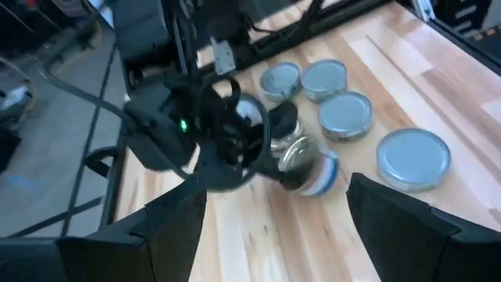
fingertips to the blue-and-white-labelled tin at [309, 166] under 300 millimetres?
Yes
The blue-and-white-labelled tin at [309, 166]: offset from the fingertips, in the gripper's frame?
Right by 65 millimetres; down by 90 millimetres; forward by 214 millimetres
